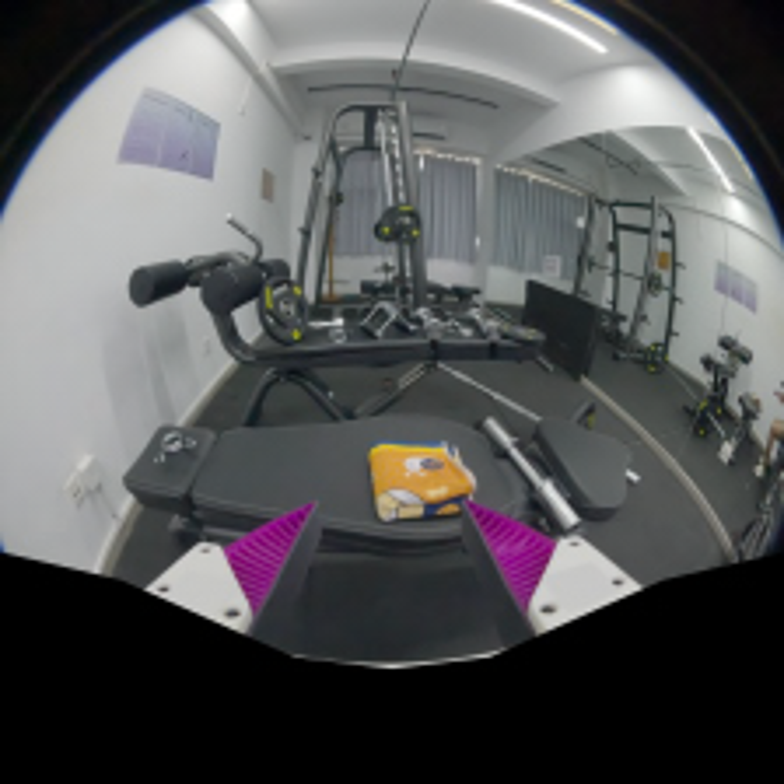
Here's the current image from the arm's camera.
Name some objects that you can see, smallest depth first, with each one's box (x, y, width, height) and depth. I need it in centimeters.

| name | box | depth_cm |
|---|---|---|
| black weight bench | [122, 416, 504, 137] | 55.6 |
| black weight plate | [259, 280, 49, 66] | 103.5 |
| black flat panel | [522, 280, 76, 102] | 244.2 |
| gray curtain | [336, 154, 140, 108] | 406.9 |
| gray curtain | [494, 172, 94, 108] | 429.2 |

